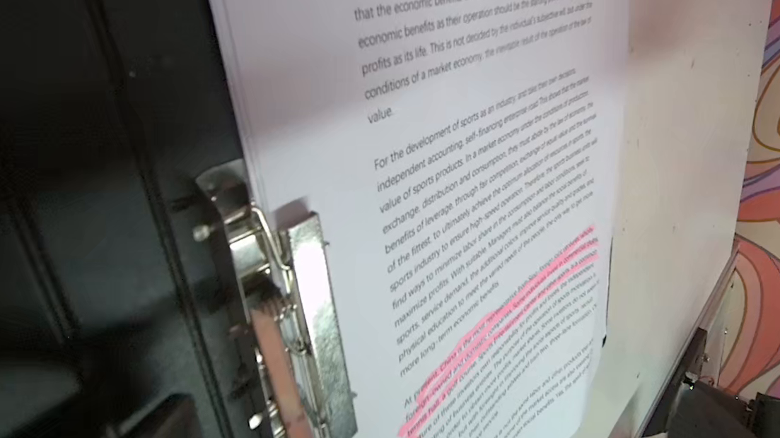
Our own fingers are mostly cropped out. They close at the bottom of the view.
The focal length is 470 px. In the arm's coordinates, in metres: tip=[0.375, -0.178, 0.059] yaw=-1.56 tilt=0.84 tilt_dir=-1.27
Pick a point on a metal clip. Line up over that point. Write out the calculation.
Metal clip: pixel (311, 327)
Going straight down, the gripper lands at: (300, 339)
Offset right in the image ~ 0.004 m
Offset up in the image ~ 0.001 m
Image right, in the arm's axes = (cos(yaw), sin(yaw)) = (cos(-1.56), sin(-1.56)) = (0.011, -1.000)
Image up, in the arm's axes = (-sin(yaw), cos(yaw)) = (1.000, 0.011)
Move = offset right * image right + offset up * image up = 0.004 * (0.011, -1.000) + 0.001 * (1.000, 0.011) = (0.001, -0.004) m
Goal = tip + move = (0.375, -0.178) + (0.001, -0.004) = (0.376, -0.182) m
Distance to move = sqrt(0.001**2 + (-0.004)**2) = 0.004 m
Lined up already (within 0.02 m)? 0.004 < 0.02, so yes
